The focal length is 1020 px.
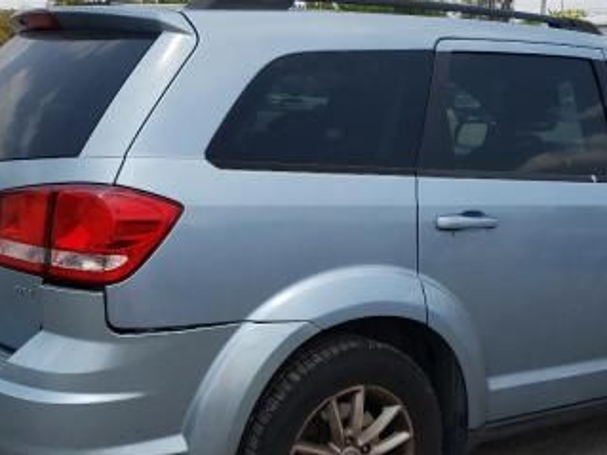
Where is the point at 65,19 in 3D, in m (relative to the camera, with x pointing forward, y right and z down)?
(3.27, -0.74, -0.65)

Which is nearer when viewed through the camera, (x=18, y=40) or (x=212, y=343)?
(x=212, y=343)

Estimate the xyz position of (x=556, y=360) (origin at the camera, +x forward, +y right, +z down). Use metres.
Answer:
(3.61, 0.91, 0.48)

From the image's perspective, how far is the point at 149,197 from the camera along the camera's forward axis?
2739mm

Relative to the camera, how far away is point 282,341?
287 centimetres

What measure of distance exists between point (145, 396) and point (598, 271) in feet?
5.77

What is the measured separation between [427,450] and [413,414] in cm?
15

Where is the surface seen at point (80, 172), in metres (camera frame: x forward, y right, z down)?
(2.77, -0.59, -0.15)

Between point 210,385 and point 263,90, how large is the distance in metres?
0.87

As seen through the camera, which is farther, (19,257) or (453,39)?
(453,39)

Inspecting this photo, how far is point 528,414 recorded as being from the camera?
3576 millimetres

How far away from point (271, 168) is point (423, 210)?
0.54m

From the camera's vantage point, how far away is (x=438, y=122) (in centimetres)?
333

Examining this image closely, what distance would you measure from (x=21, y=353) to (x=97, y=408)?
29 centimetres

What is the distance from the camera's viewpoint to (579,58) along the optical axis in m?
3.80

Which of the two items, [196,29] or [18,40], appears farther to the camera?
[18,40]

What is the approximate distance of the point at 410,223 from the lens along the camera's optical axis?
3148 millimetres

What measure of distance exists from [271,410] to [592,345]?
141 centimetres

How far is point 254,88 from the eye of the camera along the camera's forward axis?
9.82 feet

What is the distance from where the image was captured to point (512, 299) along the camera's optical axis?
3.40 m

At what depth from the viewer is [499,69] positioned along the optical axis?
3561mm
